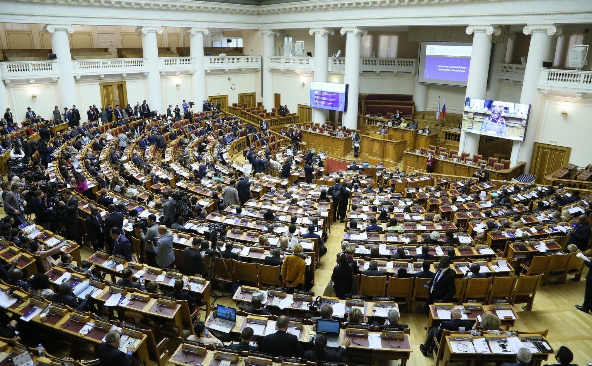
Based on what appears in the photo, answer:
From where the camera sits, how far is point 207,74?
28625mm

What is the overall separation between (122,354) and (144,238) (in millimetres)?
3450

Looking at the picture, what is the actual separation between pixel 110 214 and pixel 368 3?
19.6m

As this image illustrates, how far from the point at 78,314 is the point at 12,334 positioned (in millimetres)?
839

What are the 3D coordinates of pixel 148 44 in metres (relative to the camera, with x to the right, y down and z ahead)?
(-8.91, -8.37, 24.86)

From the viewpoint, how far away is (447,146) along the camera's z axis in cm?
2269

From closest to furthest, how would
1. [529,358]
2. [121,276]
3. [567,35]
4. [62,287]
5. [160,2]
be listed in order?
[529,358]
[62,287]
[121,276]
[567,35]
[160,2]

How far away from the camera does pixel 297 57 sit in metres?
28.4

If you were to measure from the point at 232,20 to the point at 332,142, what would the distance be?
1186 cm

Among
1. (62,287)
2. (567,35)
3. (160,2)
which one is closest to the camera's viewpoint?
(62,287)

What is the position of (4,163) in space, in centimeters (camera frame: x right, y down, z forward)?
(-1011, -66, 1423)

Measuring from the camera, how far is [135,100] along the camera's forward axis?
25656mm

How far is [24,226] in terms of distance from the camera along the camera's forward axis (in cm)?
920

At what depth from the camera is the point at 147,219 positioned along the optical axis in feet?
31.8

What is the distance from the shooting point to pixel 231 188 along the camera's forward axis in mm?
11977

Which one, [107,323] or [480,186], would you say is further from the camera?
[480,186]

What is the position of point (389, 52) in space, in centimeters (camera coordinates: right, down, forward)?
(671, -941, 2952)

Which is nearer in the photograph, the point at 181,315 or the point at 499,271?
the point at 181,315

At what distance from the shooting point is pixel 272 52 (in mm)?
30797

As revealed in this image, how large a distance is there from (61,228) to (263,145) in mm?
12950

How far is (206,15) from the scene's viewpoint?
27031mm

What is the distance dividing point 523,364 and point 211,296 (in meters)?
5.60

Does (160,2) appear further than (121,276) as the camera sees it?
Yes
